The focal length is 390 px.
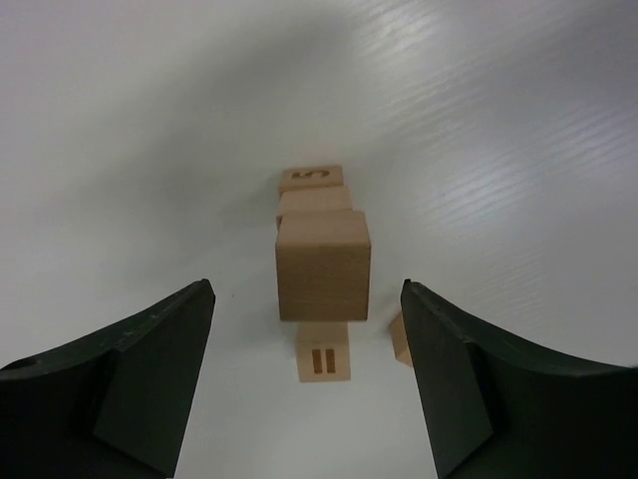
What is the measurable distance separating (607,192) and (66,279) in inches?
12.04

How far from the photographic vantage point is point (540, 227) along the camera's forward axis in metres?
0.210

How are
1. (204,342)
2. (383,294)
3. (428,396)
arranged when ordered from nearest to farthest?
1. (428,396)
2. (204,342)
3. (383,294)

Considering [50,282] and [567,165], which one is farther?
[50,282]

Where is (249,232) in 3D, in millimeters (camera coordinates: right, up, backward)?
(-40, 4, -215)

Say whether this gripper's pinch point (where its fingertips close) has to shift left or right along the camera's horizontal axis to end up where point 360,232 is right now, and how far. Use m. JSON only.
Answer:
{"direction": "right", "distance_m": 0.019}

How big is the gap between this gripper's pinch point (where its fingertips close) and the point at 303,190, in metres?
0.046

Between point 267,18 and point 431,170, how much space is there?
0.341 ft

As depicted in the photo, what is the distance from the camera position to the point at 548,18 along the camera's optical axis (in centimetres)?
16.7

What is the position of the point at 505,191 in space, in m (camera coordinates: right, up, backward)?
(0.095, 0.025, -0.201)

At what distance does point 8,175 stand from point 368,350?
0.225 m

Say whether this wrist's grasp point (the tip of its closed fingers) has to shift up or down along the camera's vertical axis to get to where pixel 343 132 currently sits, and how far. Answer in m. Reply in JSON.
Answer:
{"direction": "up", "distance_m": 0.071}

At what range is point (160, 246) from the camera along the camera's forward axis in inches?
8.66

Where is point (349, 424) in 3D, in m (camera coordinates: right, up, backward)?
(0.019, -0.133, -0.279)

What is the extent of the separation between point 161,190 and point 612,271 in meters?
0.254

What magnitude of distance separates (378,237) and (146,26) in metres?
0.150

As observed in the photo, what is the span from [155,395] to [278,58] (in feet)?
0.480

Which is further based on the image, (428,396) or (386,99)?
(386,99)

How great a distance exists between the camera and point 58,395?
0.063 m

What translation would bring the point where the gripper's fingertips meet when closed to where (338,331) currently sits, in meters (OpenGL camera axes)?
(0.015, -0.031, -0.061)

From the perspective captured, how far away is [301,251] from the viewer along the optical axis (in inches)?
4.78

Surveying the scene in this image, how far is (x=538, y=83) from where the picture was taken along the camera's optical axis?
0.586 feet

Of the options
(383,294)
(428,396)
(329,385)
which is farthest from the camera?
(329,385)

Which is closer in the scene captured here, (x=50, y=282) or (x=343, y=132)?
(x=343, y=132)

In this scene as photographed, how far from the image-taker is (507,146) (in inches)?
7.53

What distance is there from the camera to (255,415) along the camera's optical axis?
277mm

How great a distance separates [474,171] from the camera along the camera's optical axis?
19.7 centimetres
